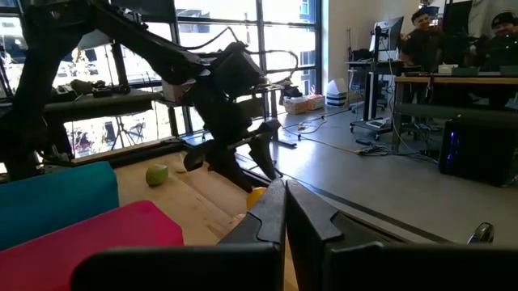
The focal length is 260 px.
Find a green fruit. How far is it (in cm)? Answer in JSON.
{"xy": [157, 174], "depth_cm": 56.4}
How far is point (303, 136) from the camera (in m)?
3.708
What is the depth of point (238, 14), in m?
3.526
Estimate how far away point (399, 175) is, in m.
2.433
